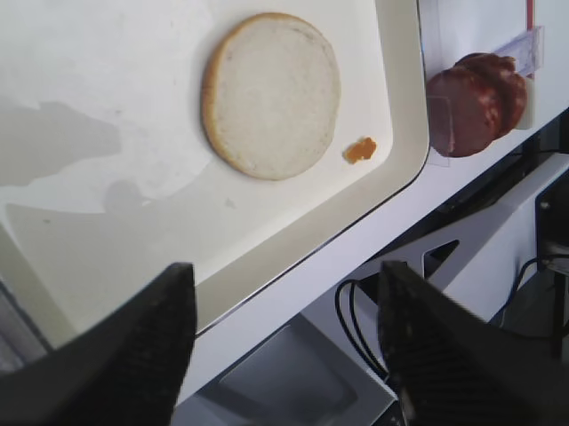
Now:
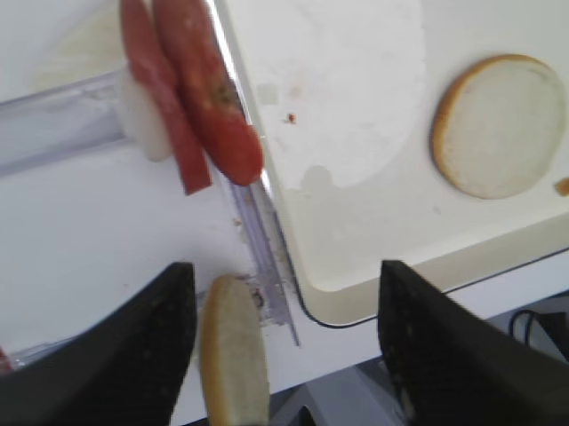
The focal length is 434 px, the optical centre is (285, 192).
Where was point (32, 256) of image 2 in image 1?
out of view
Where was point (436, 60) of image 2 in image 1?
[187, 22]
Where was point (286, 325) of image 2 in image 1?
hidden
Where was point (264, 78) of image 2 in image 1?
out of view
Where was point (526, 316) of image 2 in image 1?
[349, 285]
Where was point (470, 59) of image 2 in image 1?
[227, 19]
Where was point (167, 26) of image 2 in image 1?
out of view
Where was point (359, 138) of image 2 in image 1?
[107, 128]
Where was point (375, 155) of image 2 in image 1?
[136, 148]
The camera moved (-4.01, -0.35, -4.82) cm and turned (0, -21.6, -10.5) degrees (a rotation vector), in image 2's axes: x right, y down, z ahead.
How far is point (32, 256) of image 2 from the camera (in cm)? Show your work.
In image 1: out of view, so can't triangulate
Depth ≈ 24.3 cm
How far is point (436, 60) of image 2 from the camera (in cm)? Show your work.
In image 1: (187, 22)
Lens distortion: small
With the camera's turn undone = (187, 22) rotated by (0, 21.6, 10.5) degrees = (385, 22)
Parallax in x = 385 − 436 = -51 px
Pixels from centre = 385 − 285 = 100 px
Depth = (focal length × move right − pixels from centre × move ahead) / parallax = (434 × (-4.01) − 100 × (-4.82)) / (-51) = (-1740.34 − (-482)) / (-51) = -1258.34 / (-51) = 24.7 cm
